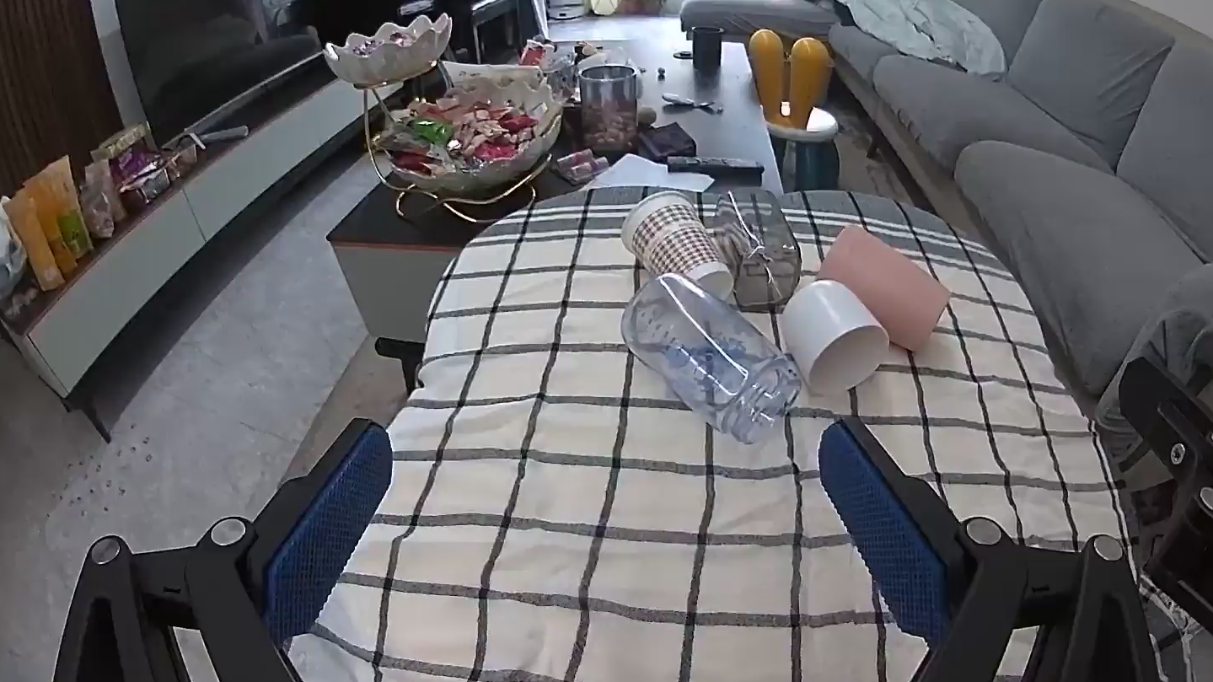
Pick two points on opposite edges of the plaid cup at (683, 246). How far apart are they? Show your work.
Actual size ≈ 6.0 cm
Edges: (647, 269), (709, 232)
Apparent size = sqrt((709 - 647)^2 + (269 - 232)^2) = 72 px
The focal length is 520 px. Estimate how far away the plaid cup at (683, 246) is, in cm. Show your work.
Distance from the camera = focal length * actual size / apparent size = 520 * 6.0 / 72 = 43.3 cm
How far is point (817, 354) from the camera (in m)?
0.321
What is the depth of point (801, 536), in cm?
26.6
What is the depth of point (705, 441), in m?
0.331
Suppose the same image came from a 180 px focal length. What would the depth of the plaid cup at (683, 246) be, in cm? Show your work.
Distance from the camera = focal length * actual size / apparent size = 180 * 6.0 / 72 = 15.0 cm
